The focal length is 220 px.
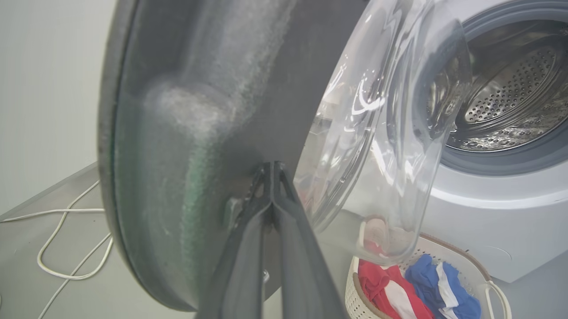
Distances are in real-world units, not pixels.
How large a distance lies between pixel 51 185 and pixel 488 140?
4.295 ft

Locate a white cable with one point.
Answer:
(73,277)

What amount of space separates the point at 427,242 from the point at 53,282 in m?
0.967

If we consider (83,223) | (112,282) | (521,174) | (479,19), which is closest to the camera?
(479,19)

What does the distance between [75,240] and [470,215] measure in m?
1.086

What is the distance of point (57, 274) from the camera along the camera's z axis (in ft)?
1.775

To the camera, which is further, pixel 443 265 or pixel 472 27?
pixel 443 265

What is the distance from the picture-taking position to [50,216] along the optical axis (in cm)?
68.6

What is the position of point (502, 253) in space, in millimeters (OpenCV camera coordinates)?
(564, 256, 524)

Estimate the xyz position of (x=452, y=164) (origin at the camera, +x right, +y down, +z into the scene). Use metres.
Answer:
(0.393, 0.025, 0.490)

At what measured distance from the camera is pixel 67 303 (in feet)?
1.607

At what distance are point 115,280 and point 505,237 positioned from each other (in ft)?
3.185

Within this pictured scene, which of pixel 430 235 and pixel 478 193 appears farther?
pixel 430 235

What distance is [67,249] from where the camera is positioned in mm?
603

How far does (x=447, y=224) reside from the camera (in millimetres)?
553

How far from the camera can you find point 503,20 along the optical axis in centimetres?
33.2

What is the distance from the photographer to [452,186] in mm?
511

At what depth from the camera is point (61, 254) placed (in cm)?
59.0
